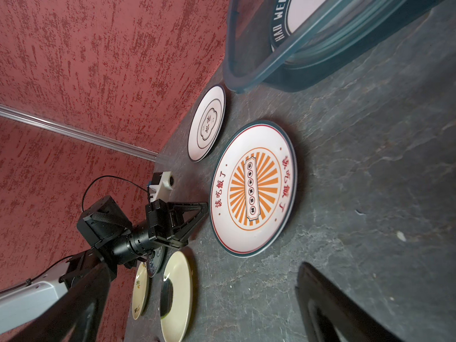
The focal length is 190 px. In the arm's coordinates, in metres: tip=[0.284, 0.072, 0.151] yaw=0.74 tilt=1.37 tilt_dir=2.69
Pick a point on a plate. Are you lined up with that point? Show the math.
Plate: pixel (253, 187)
Spot straight below the gripper: (358, 293)
Gap right in the picture ≈ -0.072 m
Gap up in the picture ≈ 0.130 m
Picture right, in the arm's axes = (cos(yaw), sin(yaw)) = (cos(0.74), sin(0.74)) = (0.738, 0.674)
Picture up, in the arm's axes = (-sin(yaw), cos(yaw)) = (-0.674, 0.738)
Move = gap right × picture right + gap up × picture up = -0.072 × (0.738, 0.674) + 0.130 × (-0.674, 0.738) = (-0.141, 0.047) m
Goal = tip + move = (0.284, 0.072) + (-0.141, 0.047) = (0.143, 0.119) m
Distance to move = √((-0.141)² + 0.047²) = 0.149 m
Lined up (within 0.02 m)? 0.149 ≥ 0.02, so no
